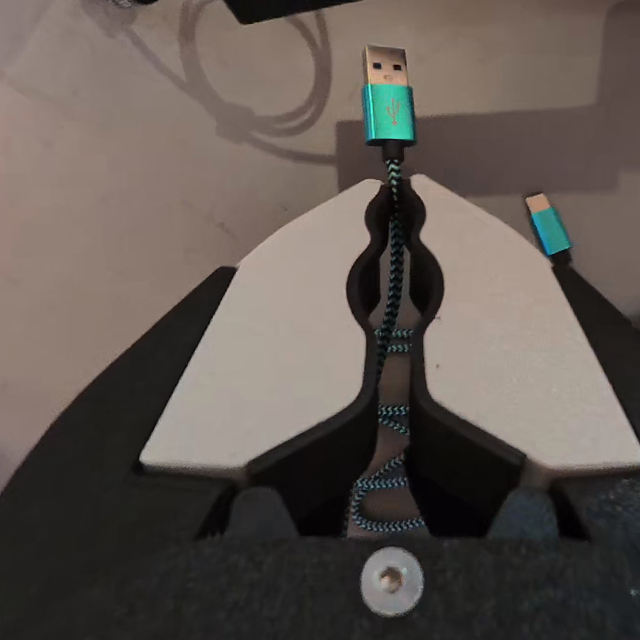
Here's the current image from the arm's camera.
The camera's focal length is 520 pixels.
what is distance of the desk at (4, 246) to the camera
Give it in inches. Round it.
10 inches
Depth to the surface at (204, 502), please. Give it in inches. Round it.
3 inches
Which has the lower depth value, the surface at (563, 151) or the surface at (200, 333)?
the surface at (200, 333)
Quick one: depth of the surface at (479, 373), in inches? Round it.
3 inches
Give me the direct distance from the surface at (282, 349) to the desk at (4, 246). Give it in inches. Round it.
9 inches
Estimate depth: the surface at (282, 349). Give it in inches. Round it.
3 inches
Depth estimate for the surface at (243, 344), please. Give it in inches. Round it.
3 inches
